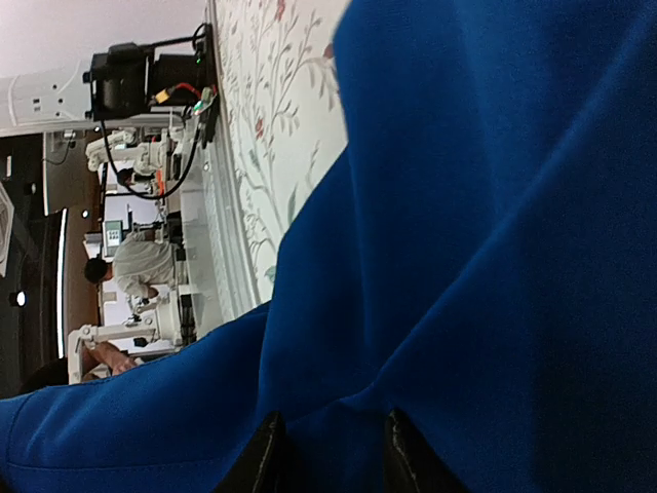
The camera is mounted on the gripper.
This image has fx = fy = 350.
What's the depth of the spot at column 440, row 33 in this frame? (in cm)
~7.0cm
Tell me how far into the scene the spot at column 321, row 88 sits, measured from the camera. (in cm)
~13.0cm
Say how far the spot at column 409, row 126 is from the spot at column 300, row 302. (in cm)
~5.7cm
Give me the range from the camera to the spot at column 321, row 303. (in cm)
~9.9cm
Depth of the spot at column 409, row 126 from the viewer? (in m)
~0.081m
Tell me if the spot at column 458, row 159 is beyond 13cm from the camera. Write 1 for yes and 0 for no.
0
